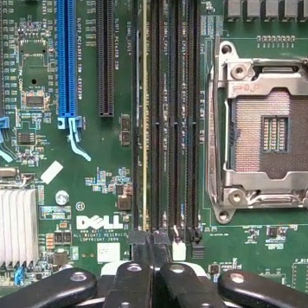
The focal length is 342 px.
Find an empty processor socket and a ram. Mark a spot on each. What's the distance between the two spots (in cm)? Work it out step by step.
Empty processor socket: pixel (272, 132), depth ~ 19.2 cm
Ram: pixel (146, 98), depth ~ 18.9 cm
Gap in the image plane ~ 7.4 cm
Depth gap = 19.2 - 18.9 = 0.3 cm
Total distance = sqrt(gap in the image plane**2 + depth gap**2) = sqrt(7.4**2 + 0.3**2) = 7.4 cm
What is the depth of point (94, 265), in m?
0.198
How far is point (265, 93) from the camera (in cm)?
18.6
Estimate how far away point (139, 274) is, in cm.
10.4
